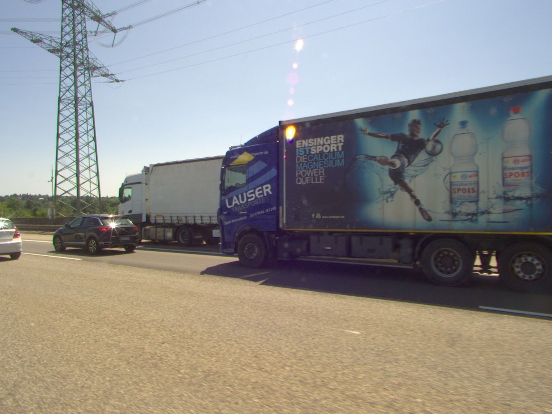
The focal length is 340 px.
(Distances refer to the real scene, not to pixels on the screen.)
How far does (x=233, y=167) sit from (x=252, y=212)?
5.05 feet

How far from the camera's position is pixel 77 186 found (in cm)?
7810

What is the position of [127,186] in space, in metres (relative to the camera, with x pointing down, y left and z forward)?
(-1.05, 8.01, 18.49)

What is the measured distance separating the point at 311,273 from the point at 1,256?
11.8m

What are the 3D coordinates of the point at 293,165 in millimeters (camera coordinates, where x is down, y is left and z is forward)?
(-1052, -465, 9140)

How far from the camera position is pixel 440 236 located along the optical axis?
7.79 metres

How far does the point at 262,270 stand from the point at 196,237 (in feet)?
24.2

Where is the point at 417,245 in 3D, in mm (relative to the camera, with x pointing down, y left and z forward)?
(828, -3205, 7788)

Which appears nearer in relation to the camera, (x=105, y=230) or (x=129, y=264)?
(x=129, y=264)

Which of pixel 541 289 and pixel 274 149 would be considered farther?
pixel 274 149

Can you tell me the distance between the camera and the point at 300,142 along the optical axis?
29.7 ft

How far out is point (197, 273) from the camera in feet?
29.1

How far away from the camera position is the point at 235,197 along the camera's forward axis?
1020 cm

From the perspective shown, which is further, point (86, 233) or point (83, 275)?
point (86, 233)

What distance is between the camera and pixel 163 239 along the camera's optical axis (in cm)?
1705

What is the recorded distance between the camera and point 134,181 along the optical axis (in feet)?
60.4

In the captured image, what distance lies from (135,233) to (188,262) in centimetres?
435

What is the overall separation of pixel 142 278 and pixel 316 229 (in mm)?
4445

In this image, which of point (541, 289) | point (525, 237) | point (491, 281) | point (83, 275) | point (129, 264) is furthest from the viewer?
point (129, 264)

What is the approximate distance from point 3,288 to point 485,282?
10411 millimetres

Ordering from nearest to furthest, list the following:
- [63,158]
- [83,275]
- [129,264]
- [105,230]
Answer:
[83,275]
[129,264]
[105,230]
[63,158]

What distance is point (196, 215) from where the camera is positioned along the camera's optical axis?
15873mm

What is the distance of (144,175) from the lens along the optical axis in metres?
18.0
